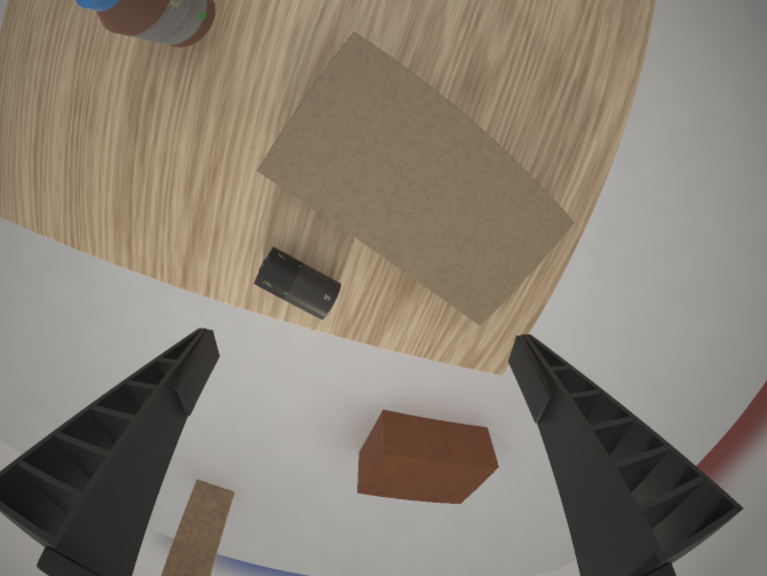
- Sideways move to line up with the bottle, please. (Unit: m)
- 0.122 m to the left.
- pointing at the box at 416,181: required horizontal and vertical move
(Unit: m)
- 0.030 m to the right, then 0.023 m up.
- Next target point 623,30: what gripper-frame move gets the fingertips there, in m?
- 0.214 m to the right, then 0.164 m up, then 0.175 m forward.
